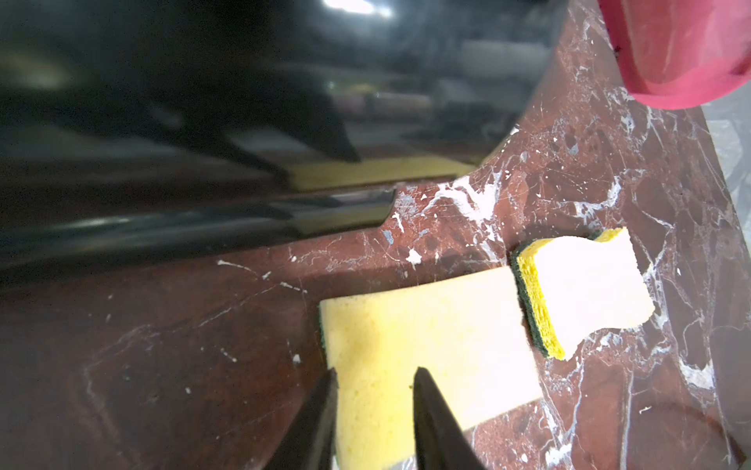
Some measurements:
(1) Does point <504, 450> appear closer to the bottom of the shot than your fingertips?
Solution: Yes.
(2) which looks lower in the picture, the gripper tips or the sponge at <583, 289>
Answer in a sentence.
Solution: The gripper tips are lower in the picture.
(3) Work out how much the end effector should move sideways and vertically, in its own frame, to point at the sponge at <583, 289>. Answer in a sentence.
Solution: Aligning the claw with the sponge at <583, 289> in the gripper frame takes 144 mm to the right and 26 mm down.
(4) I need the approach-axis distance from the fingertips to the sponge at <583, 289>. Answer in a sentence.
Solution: The forward distance from the fingertips along the gripper's axis to the sponge at <583, 289> is 83 mm.
